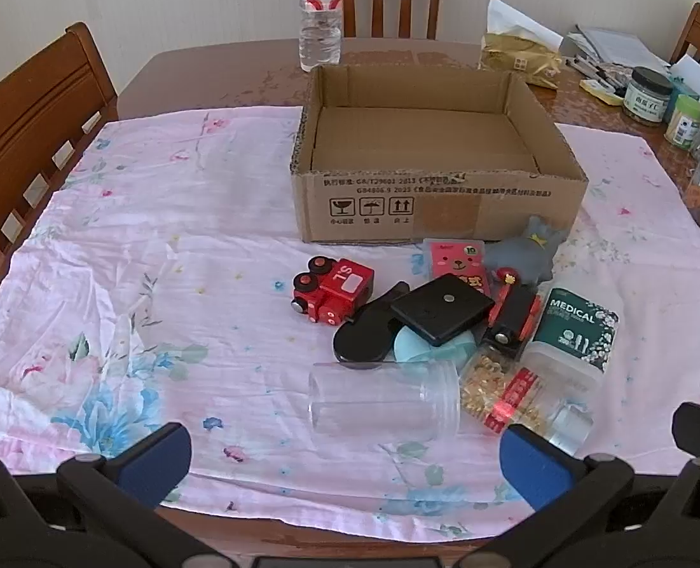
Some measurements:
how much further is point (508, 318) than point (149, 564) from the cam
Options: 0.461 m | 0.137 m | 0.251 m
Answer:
0.251 m
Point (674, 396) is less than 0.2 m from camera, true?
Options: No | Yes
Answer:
No
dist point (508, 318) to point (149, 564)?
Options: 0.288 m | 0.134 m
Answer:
0.288 m
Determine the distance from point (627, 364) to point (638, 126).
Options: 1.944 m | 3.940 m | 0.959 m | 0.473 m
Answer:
0.473 m
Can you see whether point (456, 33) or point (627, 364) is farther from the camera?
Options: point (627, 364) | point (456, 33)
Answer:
point (456, 33)
